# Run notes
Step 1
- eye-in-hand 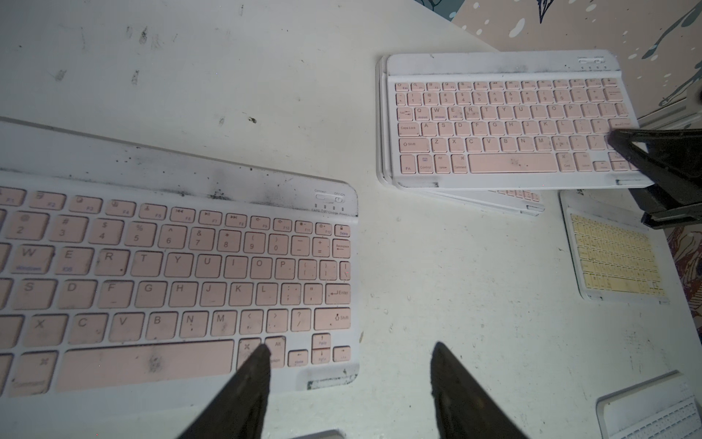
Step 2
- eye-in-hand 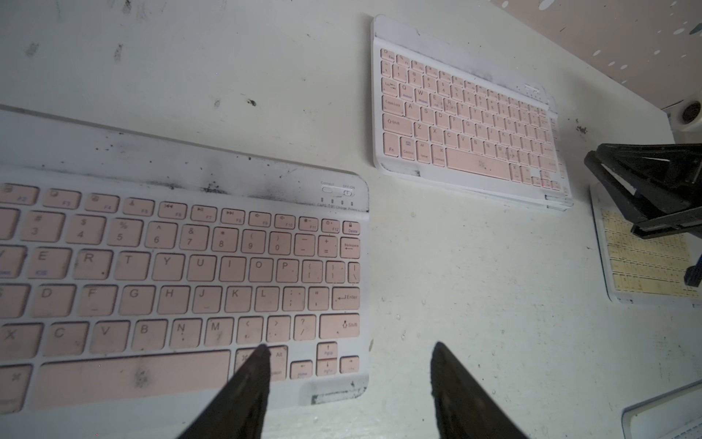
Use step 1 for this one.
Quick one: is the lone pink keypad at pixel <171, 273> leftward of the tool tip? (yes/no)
yes

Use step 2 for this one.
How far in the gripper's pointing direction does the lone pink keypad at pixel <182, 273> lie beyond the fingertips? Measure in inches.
1.9

